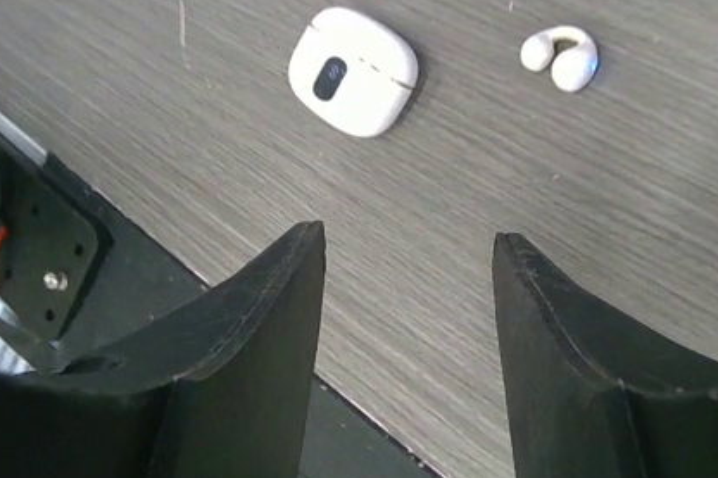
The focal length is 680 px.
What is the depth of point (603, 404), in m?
0.062
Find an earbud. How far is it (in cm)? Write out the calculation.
Position in the image: (575, 68)
Endpoints: (532, 35), (594, 73)
Size in the image = √((594 - 532)² + (73 - 35)²) = 73 px
Actual size ≈ 2.7 cm
Depth = focal length · actual size / size in the image = 680 · 2.7 / 73 = 25.2 cm
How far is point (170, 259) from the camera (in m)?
0.327
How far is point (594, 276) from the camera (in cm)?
24.4
